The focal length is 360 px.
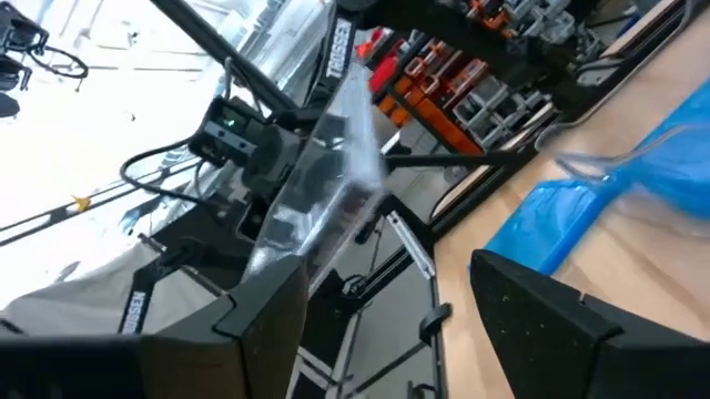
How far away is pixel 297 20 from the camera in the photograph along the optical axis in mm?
4304

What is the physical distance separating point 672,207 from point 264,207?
14.72 inches

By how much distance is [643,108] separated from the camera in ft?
1.539

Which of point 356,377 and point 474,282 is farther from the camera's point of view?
point 356,377

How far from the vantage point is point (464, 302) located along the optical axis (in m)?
0.486

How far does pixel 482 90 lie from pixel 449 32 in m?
1.748

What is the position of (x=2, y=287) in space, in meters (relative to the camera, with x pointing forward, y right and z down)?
(2.624, -2.612, 0.630)

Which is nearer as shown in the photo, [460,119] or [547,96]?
[547,96]

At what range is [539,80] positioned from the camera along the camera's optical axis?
60.6 centimetres

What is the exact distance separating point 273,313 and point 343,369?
2.977 m

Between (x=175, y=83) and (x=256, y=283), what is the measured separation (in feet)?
14.008

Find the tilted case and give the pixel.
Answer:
(316, 190)

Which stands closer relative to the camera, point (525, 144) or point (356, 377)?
point (525, 144)

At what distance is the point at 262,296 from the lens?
0.238 ft

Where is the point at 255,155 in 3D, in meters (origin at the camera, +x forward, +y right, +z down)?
(0.302, -0.085, -0.039)

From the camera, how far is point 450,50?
2.083 m

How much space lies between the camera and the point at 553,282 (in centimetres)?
8.1

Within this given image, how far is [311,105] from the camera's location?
1.366ft
